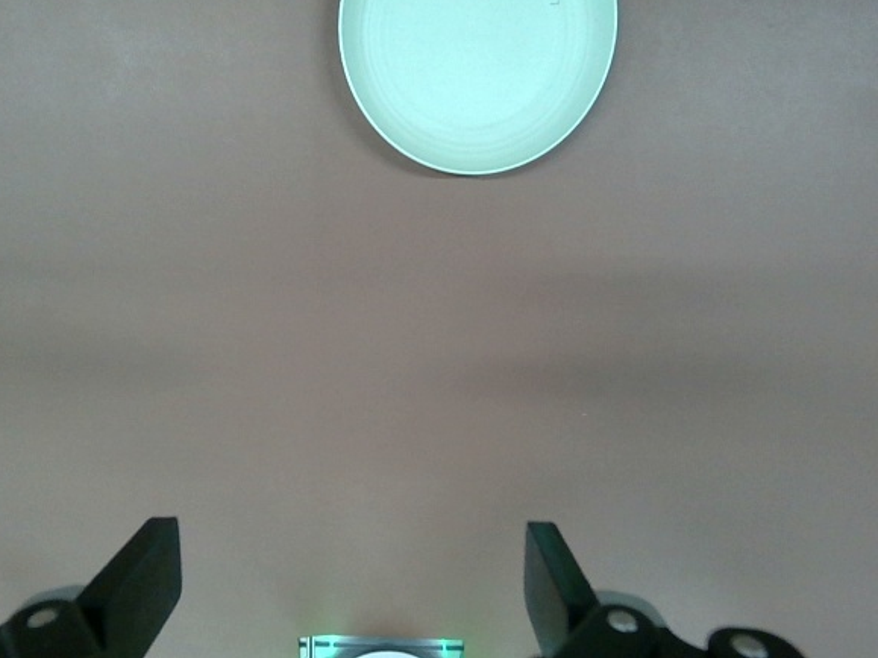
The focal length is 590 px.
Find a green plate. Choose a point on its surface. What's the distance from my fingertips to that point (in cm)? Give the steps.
Where the fingertips would meet: at (358, 534), depth ≈ 16.4 cm
Green plate: at (478, 53), depth ≈ 50.0 cm
Forward = object depth − fingertip depth = 50.0 − 16.4 = 33.6 cm
Right of the fingertips ≈ 8.1 cm
Down from the fingertips ≈ -28.8 cm
Distance = √(forward² + right² + down²) = √(33.6² + 8.1² + (-28.8)²) = 45.0 cm
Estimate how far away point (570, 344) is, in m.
0.584
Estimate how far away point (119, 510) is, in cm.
64.2
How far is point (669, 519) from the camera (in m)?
0.649
